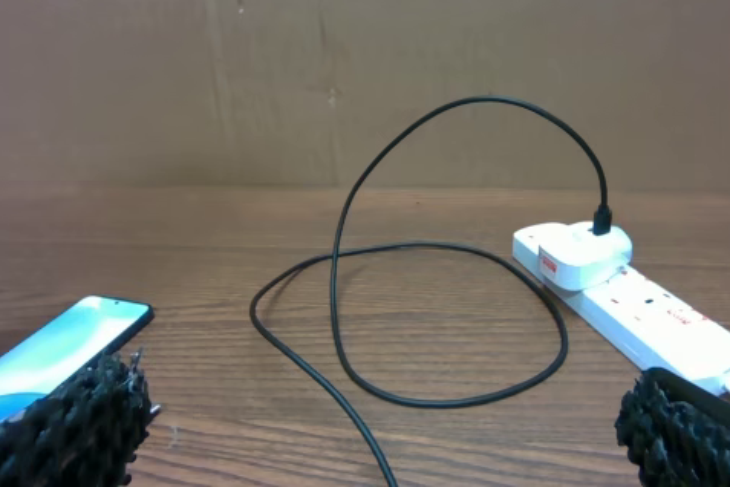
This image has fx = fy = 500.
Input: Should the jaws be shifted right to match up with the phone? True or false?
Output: False.
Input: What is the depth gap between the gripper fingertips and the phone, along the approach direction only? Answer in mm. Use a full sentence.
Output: The phone lies ahead of the gripper tips, along the gripper axis, by 246 millimetres.
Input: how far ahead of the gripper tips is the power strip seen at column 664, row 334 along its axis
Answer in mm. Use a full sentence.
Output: Along where the gripper points, the separation between its tips and the power strip seen at column 664, row 334 is 197 millimetres.
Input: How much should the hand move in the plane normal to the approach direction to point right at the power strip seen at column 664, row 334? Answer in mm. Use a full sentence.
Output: In the end effector's frame, pointing the fingers straight at the power strip seen at column 664, row 334 calls for a shift of 179 millimetres to the right and 143 millimetres down.
